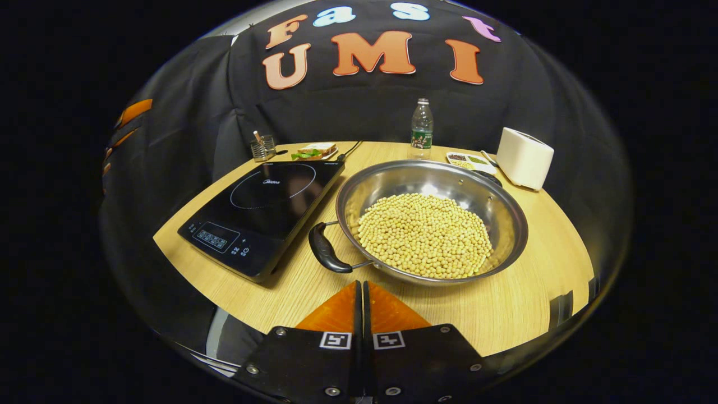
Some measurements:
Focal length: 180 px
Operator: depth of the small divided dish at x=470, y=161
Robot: 48.2 cm
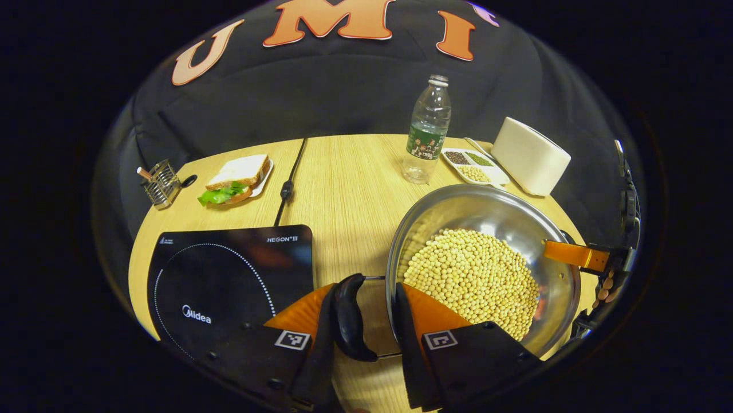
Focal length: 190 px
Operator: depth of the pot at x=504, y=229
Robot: 21.2 cm
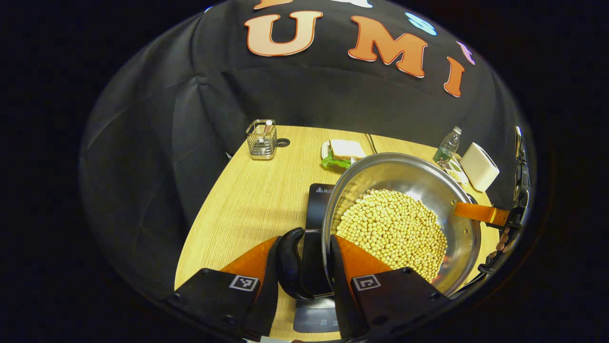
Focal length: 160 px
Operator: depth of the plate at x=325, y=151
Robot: 47.2 cm
